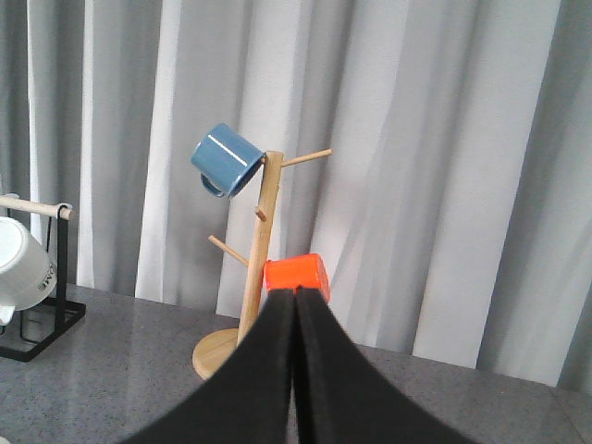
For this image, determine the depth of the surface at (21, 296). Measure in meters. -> Its depth is about 0.540 m.
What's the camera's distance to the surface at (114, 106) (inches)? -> About 27.0 in from the camera.
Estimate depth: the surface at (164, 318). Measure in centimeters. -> Depth: 69.5 cm.
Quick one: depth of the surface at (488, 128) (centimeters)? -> 60.2 cm.
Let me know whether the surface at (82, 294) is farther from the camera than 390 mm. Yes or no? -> yes
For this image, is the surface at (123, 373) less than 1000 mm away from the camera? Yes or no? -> yes
